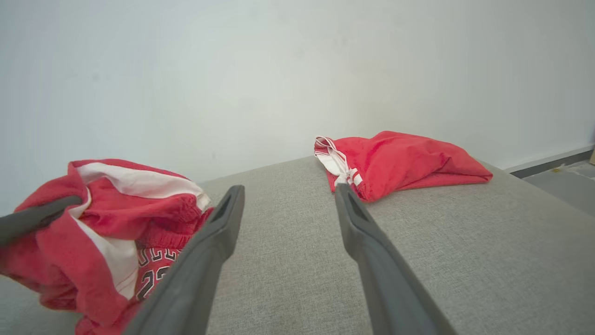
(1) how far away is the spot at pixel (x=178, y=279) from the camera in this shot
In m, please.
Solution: It's 0.063 m away.
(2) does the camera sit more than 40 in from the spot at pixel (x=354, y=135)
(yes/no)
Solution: no
